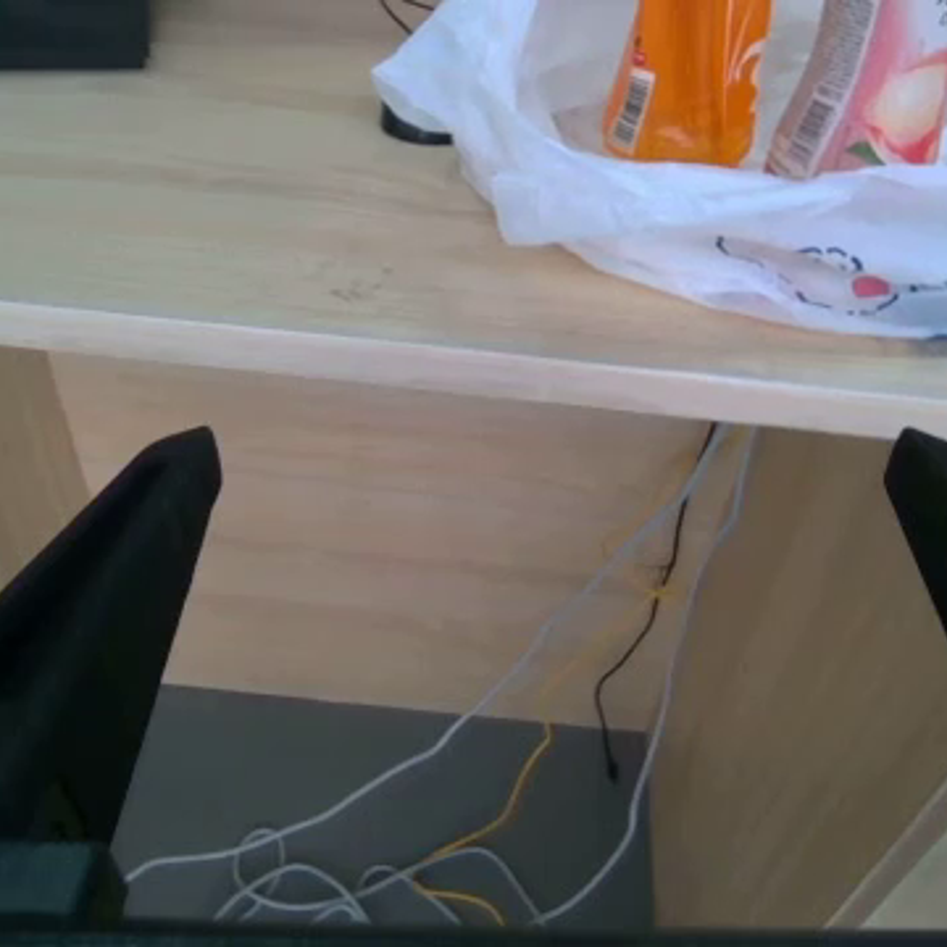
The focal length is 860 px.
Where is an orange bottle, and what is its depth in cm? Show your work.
Pixel: (687, 82)
Opposite edges: (622, 68), (755, 87)
Apparent span = √((755 − 622)² + (87 − 68)²) = 134 px
True span ≈ 5.6 cm
Depth = focal length × true span / apparent span = 860 × 5.6 / 134 = 35.9 cm
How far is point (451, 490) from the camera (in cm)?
94.2
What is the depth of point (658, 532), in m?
0.933
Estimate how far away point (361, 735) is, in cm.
118.0
